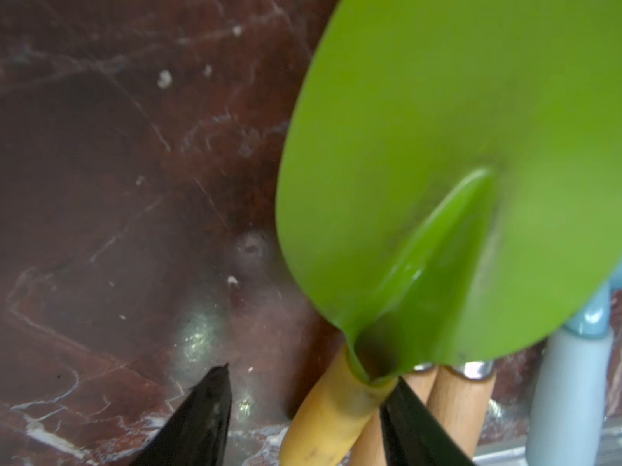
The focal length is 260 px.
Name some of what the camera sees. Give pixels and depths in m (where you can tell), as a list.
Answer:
- table (73, 202): 0.072 m
- blue shovel (565, 396): 0.122 m
- green shovel (455, 162)

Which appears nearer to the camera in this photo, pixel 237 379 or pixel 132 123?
pixel 132 123

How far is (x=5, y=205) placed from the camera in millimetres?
70

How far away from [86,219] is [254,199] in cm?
5.0

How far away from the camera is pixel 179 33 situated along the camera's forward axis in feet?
0.184

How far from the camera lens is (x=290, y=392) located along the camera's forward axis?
130 mm

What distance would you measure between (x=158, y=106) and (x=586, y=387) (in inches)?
7.53

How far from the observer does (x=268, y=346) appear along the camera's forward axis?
0.111 m

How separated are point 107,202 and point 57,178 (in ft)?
0.041

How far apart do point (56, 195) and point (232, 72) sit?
0.195 feet

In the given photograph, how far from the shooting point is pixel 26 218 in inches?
2.86

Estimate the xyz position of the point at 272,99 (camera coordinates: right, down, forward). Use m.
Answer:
(-0.010, -0.031, 0.065)

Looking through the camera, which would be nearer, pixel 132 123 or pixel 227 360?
pixel 132 123

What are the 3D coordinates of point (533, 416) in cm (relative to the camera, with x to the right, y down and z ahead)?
(11.5, 8.9, 14.0)

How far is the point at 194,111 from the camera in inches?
2.52

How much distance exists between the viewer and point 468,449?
0.115 metres

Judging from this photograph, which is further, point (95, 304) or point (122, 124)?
point (95, 304)

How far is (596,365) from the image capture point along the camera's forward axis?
0.114 metres
